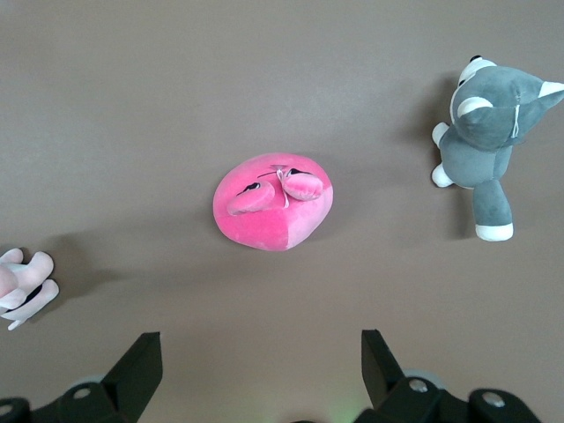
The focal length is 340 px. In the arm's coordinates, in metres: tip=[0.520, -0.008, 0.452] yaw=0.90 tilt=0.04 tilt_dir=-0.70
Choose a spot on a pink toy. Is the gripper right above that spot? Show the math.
Pink toy: at (273, 200)
Where the gripper would land: (274, 220)
Error right in the picture ≈ -0.001 m
Error up in the picture ≈ 0.030 m
Picture right, in the arm's axes = (cos(yaw), sin(yaw)) = (cos(0.90), sin(0.90)) = (0.622, 0.783)
Picture up, in the arm's axes = (-sin(yaw), cos(yaw)) = (-0.783, 0.622)
Move = error right × picture right + error up × picture up = -0.001 × (0.622, 0.783) + 0.030 × (-0.783, 0.622) = (-0.024, 0.018) m
New position = tip + move = (0.520, -0.008) + (-0.024, 0.018) = (0.496, 0.010) m
Distance to move = √((-0.024)² + 0.018²) = 0.030 m
Lined up (within 0.02 m)? 0.030 ≥ 0.02, so no
